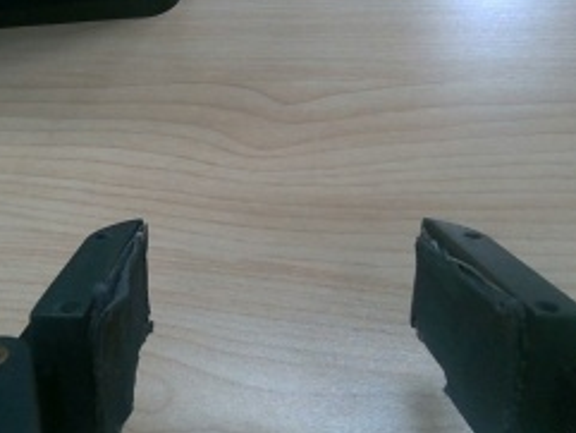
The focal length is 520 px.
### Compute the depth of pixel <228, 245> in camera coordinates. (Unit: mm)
Pixel <228, 245> sits about 167 mm away.

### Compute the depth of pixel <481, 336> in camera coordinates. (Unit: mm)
Pixel <481, 336> sits about 78 mm away.

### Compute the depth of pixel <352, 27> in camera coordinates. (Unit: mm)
Pixel <352, 27> sits about 230 mm away.

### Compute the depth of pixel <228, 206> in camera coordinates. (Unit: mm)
Pixel <228, 206> sits about 177 mm away.

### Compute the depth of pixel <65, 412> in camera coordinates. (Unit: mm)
Pixel <65, 412> sits about 68 mm away.

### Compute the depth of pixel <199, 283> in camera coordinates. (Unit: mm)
Pixel <199, 283> sits about 159 mm away.

